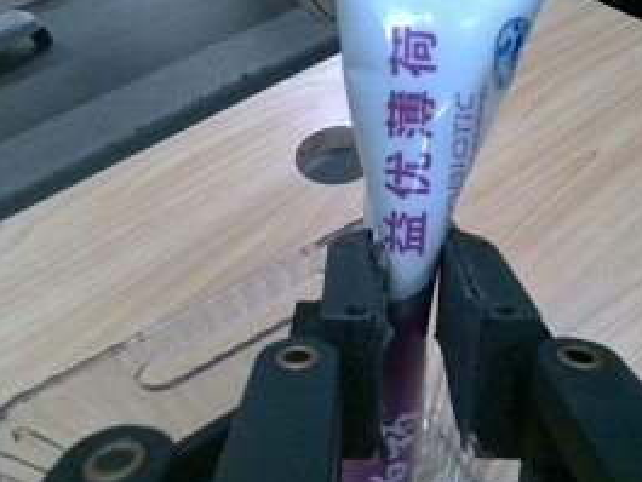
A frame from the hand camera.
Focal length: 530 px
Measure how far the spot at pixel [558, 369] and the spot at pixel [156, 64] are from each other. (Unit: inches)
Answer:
Somewhere around 62.7 inches.
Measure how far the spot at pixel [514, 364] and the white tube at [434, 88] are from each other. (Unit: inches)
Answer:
Somewhere around 1.7 inches.
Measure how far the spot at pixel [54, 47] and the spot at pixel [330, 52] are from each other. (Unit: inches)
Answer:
Somewhere around 33.0 inches.
